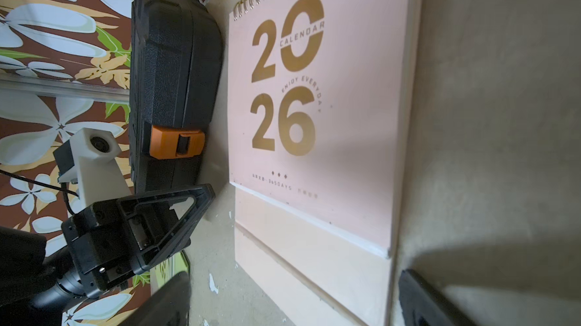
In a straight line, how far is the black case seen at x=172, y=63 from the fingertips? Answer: About 205 millimetres.
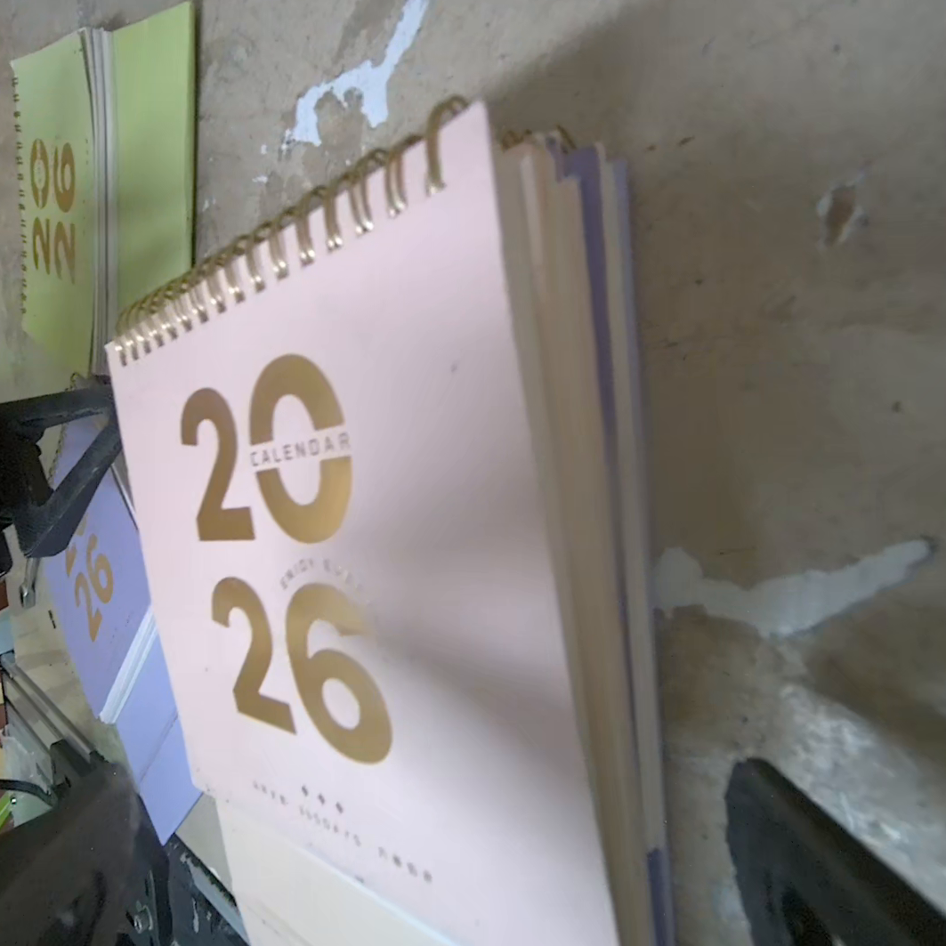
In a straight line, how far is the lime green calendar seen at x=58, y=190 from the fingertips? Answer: About 361 millimetres.
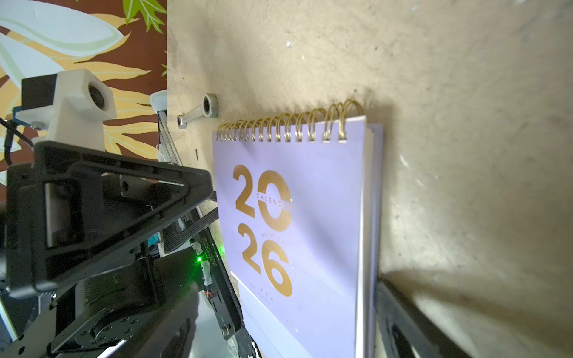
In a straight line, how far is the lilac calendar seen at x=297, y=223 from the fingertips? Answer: About 33 millimetres.
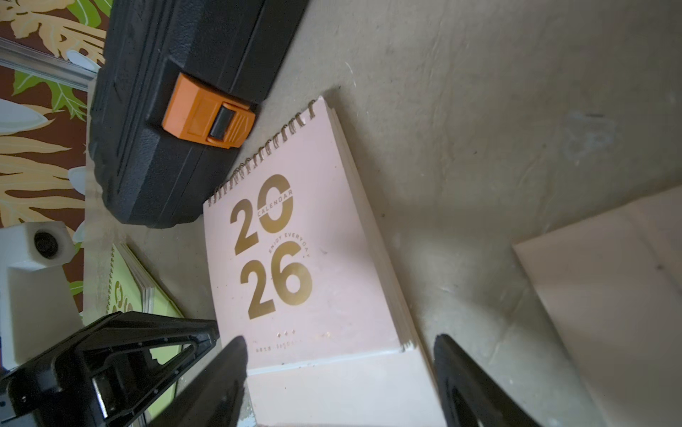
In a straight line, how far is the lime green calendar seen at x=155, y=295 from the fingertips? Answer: About 299 millimetres.
